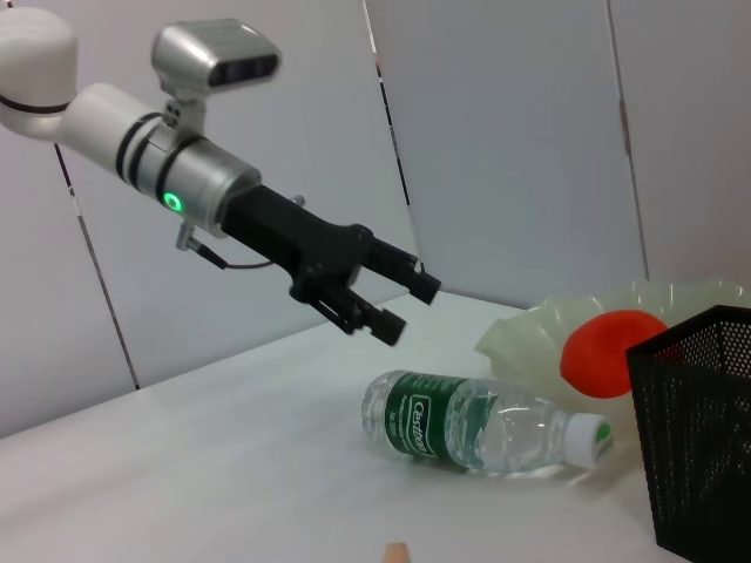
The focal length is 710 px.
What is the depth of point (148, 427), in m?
0.72
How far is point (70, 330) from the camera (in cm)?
82.1
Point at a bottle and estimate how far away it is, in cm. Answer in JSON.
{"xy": [481, 421], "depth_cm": 45.8}
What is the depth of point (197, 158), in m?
0.46
